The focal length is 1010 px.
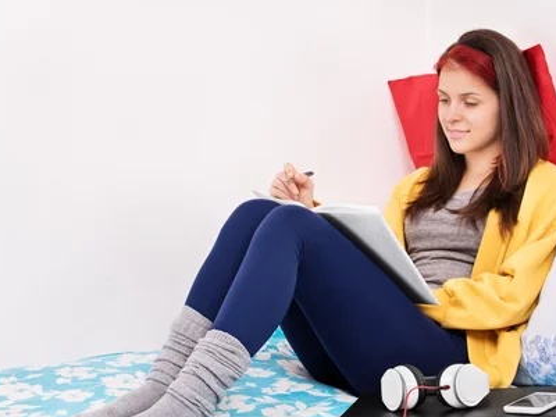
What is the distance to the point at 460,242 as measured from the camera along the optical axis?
2009 mm

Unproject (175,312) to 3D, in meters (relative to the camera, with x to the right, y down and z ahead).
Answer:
(-0.26, 0.26, 2.57)

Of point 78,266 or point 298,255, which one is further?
point 78,266

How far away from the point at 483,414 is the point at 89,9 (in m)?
1.45

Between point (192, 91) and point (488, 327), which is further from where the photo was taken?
point (192, 91)

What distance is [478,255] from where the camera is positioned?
1.94m

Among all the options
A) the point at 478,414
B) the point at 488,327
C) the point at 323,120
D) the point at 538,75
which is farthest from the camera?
the point at 323,120

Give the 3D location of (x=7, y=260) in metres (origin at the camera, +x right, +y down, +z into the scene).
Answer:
(-0.63, 0.12, 2.35)

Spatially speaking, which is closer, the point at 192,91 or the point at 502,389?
the point at 502,389

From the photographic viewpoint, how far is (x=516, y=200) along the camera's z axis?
195 cm

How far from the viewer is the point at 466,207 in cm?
202

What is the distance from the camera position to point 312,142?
2.74 m

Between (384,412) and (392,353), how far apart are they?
207 mm

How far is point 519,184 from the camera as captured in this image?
199 centimetres

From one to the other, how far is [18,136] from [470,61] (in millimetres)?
1046

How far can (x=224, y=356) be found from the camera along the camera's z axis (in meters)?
1.54

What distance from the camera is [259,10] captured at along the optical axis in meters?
2.67

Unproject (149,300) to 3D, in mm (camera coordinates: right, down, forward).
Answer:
(-323, 232, 2532)

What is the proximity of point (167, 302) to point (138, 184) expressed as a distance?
1.02 feet

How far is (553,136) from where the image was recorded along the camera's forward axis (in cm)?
232

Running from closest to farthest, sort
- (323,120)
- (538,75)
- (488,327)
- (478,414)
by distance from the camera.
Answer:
1. (478,414)
2. (488,327)
3. (538,75)
4. (323,120)

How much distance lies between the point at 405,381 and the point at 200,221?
3.74 ft

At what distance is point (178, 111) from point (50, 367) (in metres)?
0.76
